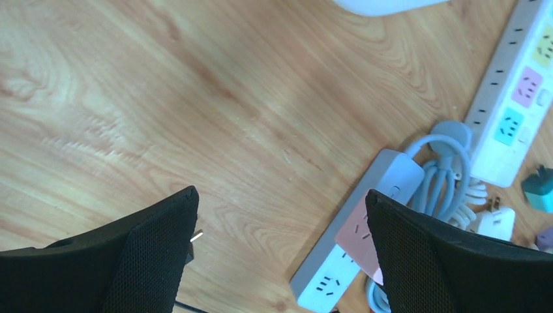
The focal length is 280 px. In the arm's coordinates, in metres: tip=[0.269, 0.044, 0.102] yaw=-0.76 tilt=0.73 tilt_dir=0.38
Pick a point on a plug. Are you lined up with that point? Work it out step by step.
Plug: at (538, 182)
Going straight down, the gripper lands at: (243, 157)
Error right in the picture: about 0.381 m
Error up in the picture: about -0.054 m
Picture right, in the arm's axes = (cos(yaw), sin(yaw)) = (cos(-0.76), sin(-0.76)) = (0.725, -0.689)
Picture up, in the arm's axes = (-sin(yaw), cos(yaw)) = (0.689, 0.725)
Move = error right * picture right + error up * picture up = 0.381 * (0.725, -0.689) + (-0.054) * (0.689, 0.725) = (0.239, -0.302) m
Goal = tip + move = (0.269, 0.044) + (0.239, -0.302) = (0.508, -0.258) m
Length of the move = sqrt(0.239^2 + (-0.302)^2) = 0.385 m
Lined up (within 0.02 m)? 0.385 >= 0.02, so no
